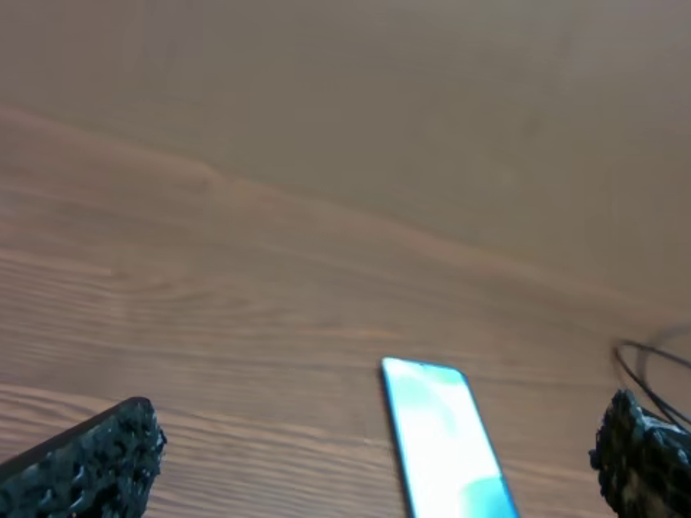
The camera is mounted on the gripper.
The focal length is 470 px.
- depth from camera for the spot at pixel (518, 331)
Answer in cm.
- The depth is 49.3 cm.
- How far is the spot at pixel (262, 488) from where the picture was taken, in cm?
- Depth: 26.1 cm.
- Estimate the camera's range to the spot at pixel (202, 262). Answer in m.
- Estimated at 0.415 m.
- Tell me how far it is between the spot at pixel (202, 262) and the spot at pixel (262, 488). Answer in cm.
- I get 21.2 cm.
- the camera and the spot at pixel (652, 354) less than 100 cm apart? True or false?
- True.
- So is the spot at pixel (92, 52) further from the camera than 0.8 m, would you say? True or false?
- False.
